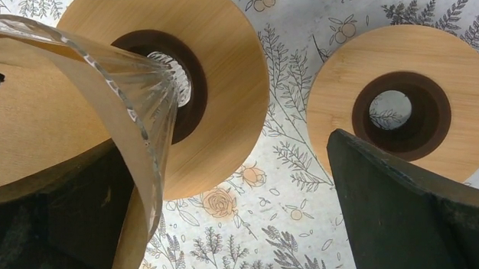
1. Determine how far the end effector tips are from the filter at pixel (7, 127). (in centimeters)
9.1 cm
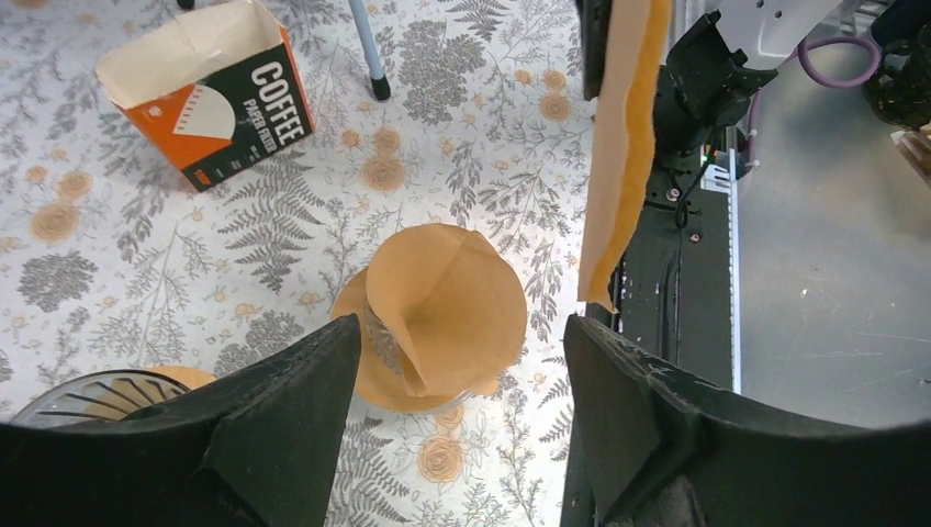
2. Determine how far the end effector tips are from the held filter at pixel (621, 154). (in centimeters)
7.6 cm
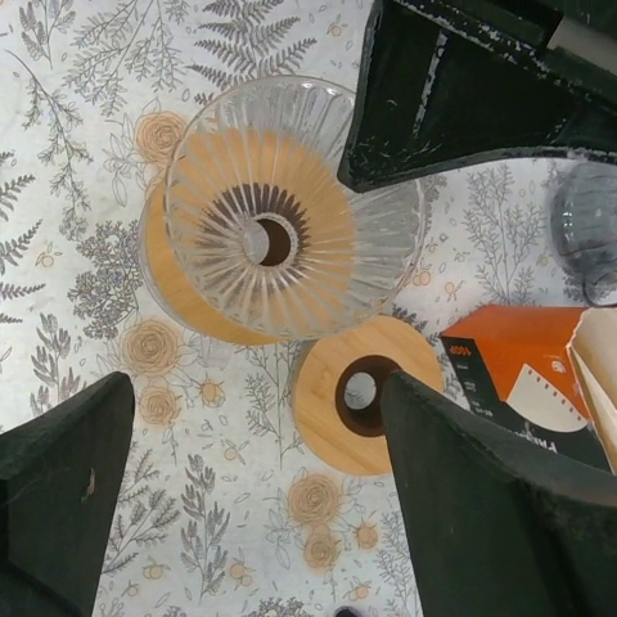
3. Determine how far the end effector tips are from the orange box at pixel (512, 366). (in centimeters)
29.6 cm
